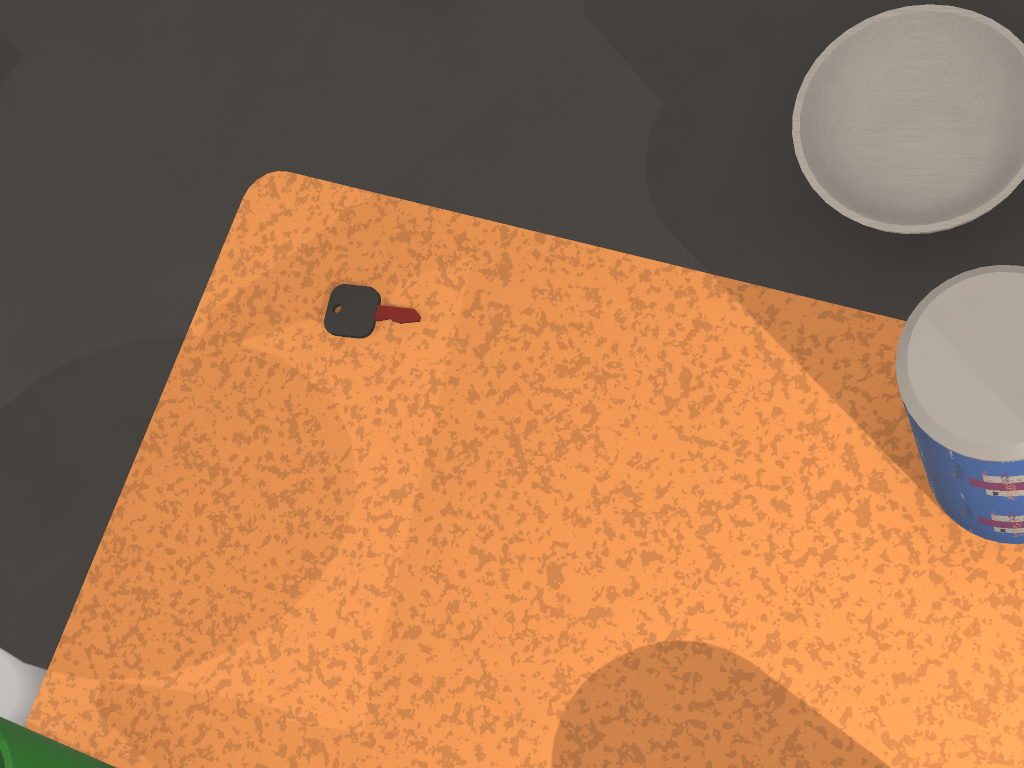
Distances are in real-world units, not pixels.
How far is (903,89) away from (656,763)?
0.949 ft

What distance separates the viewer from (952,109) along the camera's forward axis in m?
0.73

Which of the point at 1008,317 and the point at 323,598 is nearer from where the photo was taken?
the point at 1008,317

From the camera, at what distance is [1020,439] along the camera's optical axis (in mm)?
560

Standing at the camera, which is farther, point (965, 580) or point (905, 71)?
point (905, 71)

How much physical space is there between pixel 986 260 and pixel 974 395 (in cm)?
15.5

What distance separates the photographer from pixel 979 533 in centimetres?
66.6

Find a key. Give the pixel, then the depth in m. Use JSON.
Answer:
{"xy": [361, 312], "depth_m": 0.780}

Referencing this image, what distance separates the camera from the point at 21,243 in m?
0.85

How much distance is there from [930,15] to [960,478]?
0.704 feet

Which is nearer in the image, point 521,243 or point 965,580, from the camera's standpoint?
point 965,580

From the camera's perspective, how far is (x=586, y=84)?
0.79 metres

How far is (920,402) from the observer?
573mm

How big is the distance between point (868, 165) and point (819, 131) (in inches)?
0.97

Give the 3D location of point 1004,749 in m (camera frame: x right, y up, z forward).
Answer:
(0.178, -0.132, 0.649)

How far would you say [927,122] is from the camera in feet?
2.39

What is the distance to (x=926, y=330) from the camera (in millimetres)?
580

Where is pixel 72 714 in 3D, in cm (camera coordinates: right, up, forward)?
(-18.7, -14.0, 76.4)
